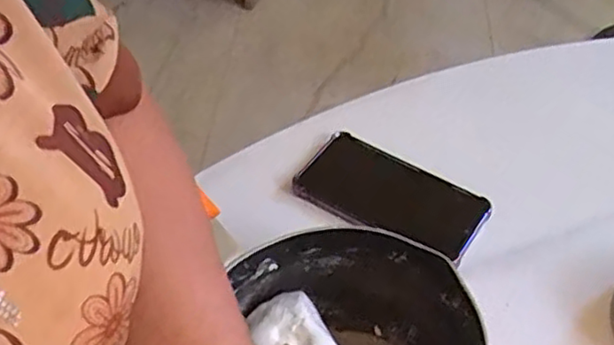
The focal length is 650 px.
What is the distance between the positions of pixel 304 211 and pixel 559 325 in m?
0.228

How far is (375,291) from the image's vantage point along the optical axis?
0.472 m

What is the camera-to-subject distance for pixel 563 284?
512mm

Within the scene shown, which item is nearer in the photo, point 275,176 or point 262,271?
point 262,271

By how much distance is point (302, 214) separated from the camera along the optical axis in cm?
55.6

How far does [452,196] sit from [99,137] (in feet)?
1.208

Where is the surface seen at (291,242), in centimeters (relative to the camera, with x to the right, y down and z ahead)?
(-1.0, 4.7, 43.0)

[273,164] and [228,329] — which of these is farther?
[273,164]

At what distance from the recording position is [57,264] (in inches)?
8.12

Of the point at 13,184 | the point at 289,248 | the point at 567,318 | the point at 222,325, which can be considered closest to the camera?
the point at 13,184

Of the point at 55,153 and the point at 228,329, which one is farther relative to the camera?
the point at 228,329

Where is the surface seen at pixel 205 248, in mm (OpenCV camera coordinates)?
(-49, 37, 325)

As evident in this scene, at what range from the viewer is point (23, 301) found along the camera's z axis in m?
0.201

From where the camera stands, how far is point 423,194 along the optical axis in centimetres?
55.4

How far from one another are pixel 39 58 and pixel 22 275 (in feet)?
0.223

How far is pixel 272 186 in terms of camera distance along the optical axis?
562mm

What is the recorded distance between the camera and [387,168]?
57.4 centimetres

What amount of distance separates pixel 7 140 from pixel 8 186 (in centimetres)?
1.4

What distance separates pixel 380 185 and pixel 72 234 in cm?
37.4

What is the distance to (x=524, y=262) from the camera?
537 millimetres

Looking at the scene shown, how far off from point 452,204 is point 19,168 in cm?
40.0

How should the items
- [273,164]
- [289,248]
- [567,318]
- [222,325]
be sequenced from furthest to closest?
[273,164] → [567,318] → [289,248] → [222,325]

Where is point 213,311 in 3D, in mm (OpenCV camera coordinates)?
(-42, 64, 302)
